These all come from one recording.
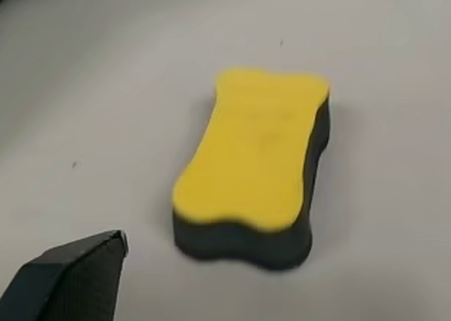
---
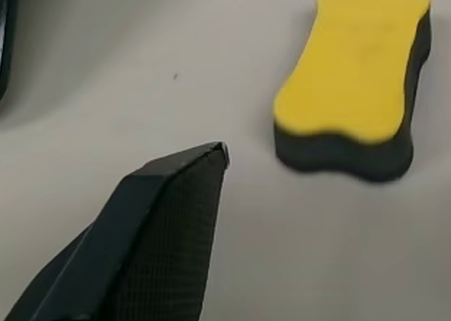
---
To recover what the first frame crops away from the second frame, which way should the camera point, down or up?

down

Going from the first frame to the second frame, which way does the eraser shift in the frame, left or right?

right

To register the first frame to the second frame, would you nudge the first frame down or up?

up

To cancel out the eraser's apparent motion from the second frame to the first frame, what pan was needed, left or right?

left

